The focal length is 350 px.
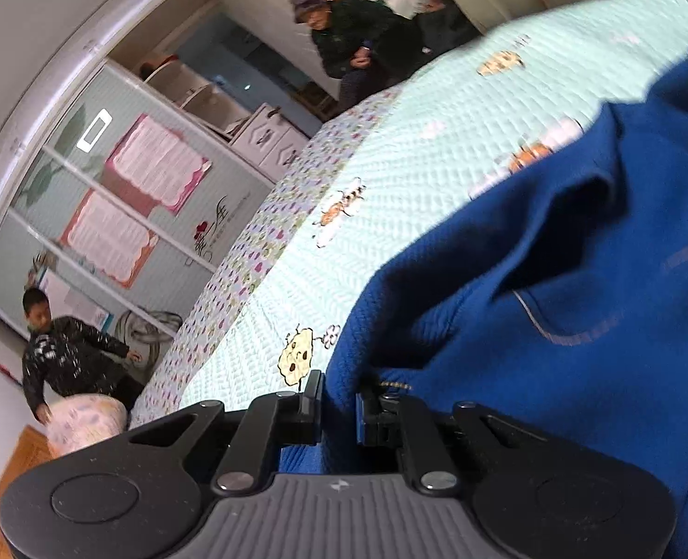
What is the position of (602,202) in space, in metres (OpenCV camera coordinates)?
(0.160, -0.049, 0.165)

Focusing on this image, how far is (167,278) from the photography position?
2188 mm

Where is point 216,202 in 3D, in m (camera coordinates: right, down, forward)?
(-0.854, -0.528, 2.172)

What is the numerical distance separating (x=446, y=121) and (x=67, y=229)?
8.192 feet

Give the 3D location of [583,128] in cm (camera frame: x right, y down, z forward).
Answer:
(21.8, -14.0, 23.5)

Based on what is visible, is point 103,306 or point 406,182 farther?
point 103,306

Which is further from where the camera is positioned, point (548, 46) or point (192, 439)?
point (548, 46)

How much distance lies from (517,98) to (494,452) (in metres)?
0.434

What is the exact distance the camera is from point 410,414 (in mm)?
84

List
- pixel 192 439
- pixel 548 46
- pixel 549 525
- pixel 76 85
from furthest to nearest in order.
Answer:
pixel 76 85 → pixel 548 46 → pixel 192 439 → pixel 549 525

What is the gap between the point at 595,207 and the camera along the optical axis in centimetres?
16.7

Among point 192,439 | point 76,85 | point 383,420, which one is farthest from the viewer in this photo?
point 76,85

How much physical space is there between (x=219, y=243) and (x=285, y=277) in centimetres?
182.0

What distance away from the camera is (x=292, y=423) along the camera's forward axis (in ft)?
0.298

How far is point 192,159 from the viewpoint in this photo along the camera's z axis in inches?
80.06

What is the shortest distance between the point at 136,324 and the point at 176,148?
127.9 centimetres

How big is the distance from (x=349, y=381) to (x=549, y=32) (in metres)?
0.583

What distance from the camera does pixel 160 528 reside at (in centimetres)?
4.1

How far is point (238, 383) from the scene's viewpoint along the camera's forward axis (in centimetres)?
50.5

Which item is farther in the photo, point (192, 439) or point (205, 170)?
point (205, 170)

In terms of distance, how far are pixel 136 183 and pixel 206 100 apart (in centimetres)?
74.2

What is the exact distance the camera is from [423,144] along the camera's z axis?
480 millimetres

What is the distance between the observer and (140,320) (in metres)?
2.176
